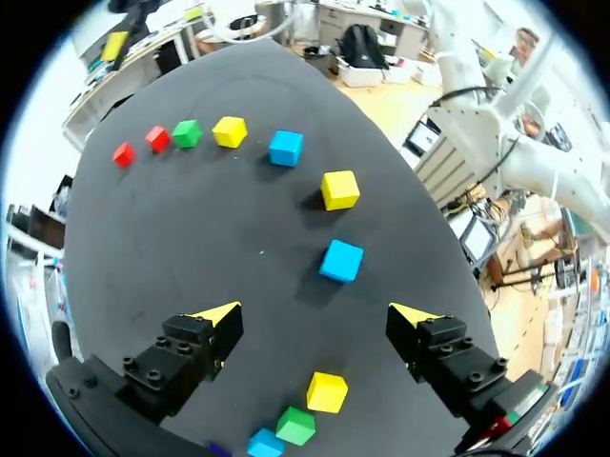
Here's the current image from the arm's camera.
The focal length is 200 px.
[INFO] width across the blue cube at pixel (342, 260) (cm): 3.2
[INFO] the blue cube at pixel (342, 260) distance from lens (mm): 173
